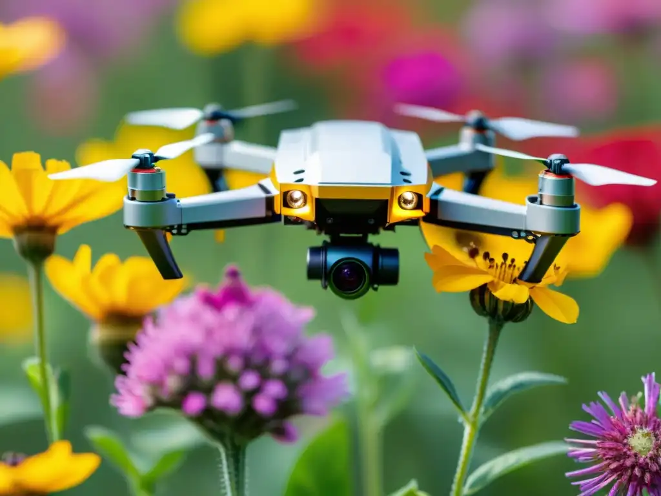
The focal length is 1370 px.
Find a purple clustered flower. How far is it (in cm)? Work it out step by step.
Location: (230, 362)
Edges: (127, 358), (343, 374)
Size in pixels = sqrt((343 - 127)^2 + (374 - 358)^2) = 217 px
Real size ≈ 7.3 cm
Depth = focal length * real size / size in pixels = 1370 * 7.3 / 217 = 46.1 cm
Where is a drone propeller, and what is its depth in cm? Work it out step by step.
Location: (492, 124)
Edges: (394, 110), (577, 135)
Size in pixels = sqrt((577 - 394)^2 + (135 - 110)^2) = 185 px
Real size ≈ 7.4 cm
Depth = focal length * real size / size in pixels = 1370 * 7.4 / 185 = 54.8 cm
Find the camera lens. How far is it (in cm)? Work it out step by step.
Location: (349, 278)
Edges: (331, 286), (366, 270)
Size in pixels = sqrt((366 - 331)^2 + (286 - 270)^2) = 38 px
Real size ≈ 1.3 cm
Depth = focal length * real size / size in pixels = 1370 * 1.3 / 38 = 46.9 cm
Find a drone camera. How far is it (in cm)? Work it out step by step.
Location: (353, 268)
Edges: (307, 267), (398, 269)
Size in pixels = sqrt((398 - 307)^2 + (269 - 267)^2) = 91 px
Real size ≈ 3.0 cm
Depth = focal length * real size / size in pixels = 1370 * 3.0 / 91 = 45.2 cm
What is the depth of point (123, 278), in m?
0.505
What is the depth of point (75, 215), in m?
0.494
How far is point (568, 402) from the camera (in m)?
0.698
